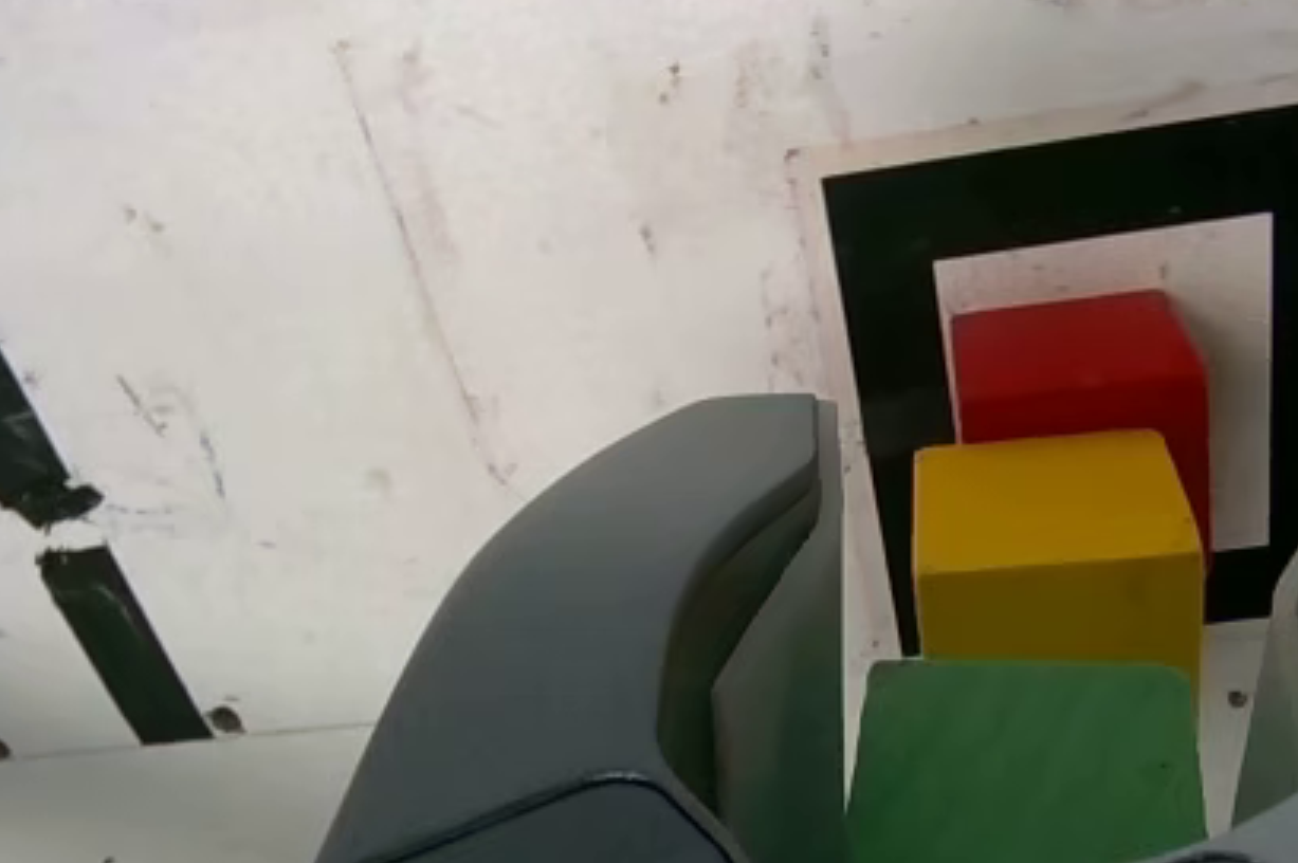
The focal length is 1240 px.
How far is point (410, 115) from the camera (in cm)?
22.3
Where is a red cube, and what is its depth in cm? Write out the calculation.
Location: (1109, 360)
Opposite edges: (958, 429), (1206, 424)
Size in the image = sqrt((1206 - 958)**2 + (429 - 424)**2) = 248 px
Physical size ~ 4.0 cm
Distance = focal length * physical size / size in the image = 1240 * 4.0 / 248 = 20.0 cm
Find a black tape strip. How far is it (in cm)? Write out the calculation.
Location: (87, 582)
Opposite edges: (69, 554), (178, 740)
Size in the image = sqrt((178 - 69)**2 + (740 - 554)**2) = 216 px
Physical size ~ 5.3 cm
Distance = focal length * physical size / size in the image = 1240 * 5.3 / 216 = 30.4 cm
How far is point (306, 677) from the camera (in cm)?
29.3
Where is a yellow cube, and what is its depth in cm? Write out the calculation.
Location: (1017, 556)
Opposite edges: (915, 563), (1201, 563)
Size in the image = 1201 - 915 = 286 px
Physical size ~ 3.9 cm
Distance = focal length * physical size / size in the image = 1240 * 3.9 / 286 = 16.9 cm
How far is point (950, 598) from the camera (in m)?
0.176
